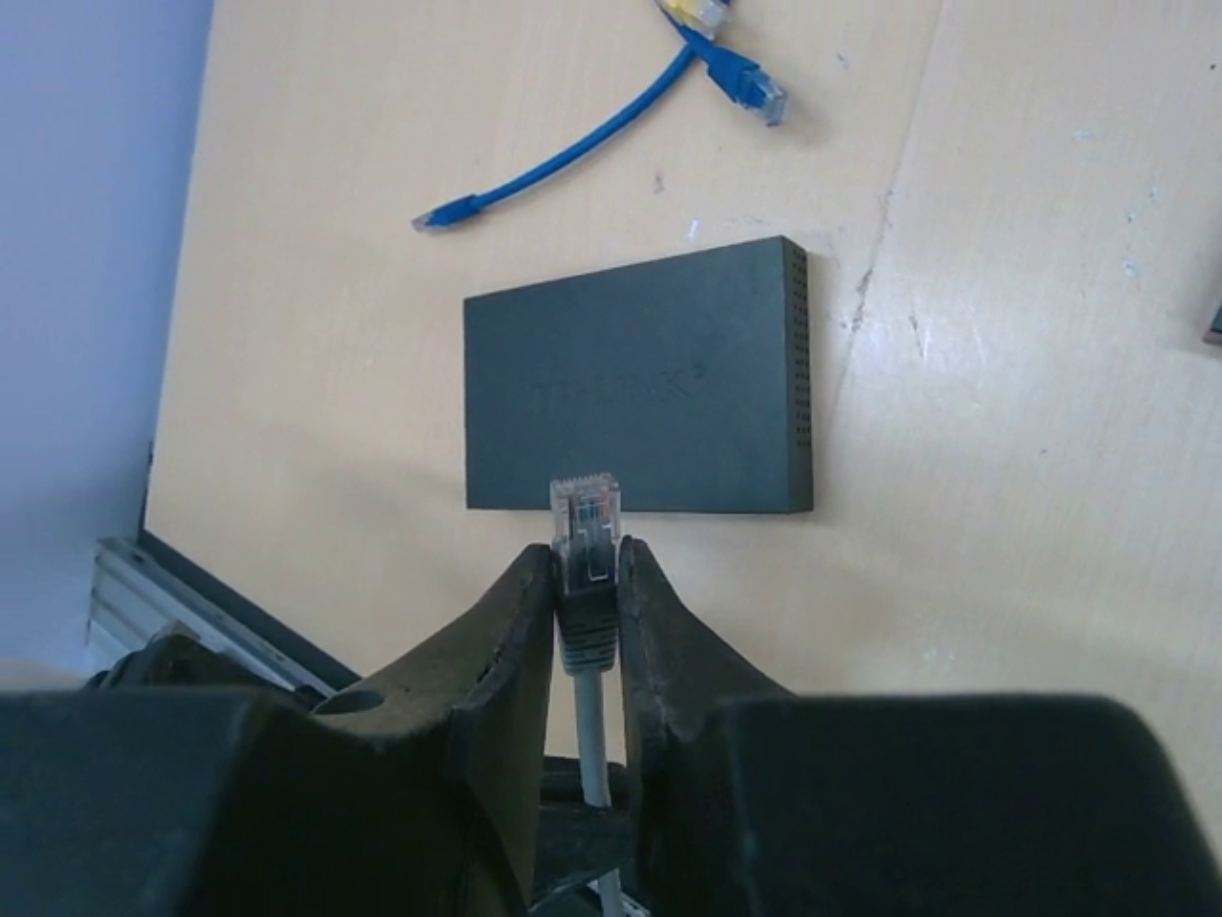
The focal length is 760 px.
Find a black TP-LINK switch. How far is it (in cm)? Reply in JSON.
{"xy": [659, 373], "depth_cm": 29.2}
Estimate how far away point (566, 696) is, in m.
0.349
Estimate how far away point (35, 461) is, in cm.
56.4
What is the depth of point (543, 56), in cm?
35.4
